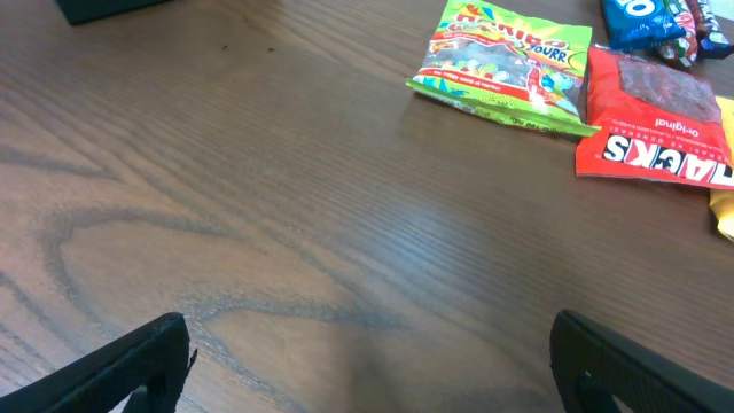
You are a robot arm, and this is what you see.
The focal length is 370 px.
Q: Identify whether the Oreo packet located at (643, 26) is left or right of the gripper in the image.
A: right
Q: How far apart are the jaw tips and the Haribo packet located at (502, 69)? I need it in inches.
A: 10.5in
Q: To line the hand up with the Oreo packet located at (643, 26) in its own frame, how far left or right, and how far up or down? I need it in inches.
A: 10.4in right, 3.1in up
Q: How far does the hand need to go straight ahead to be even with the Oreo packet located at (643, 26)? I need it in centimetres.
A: 31.8cm
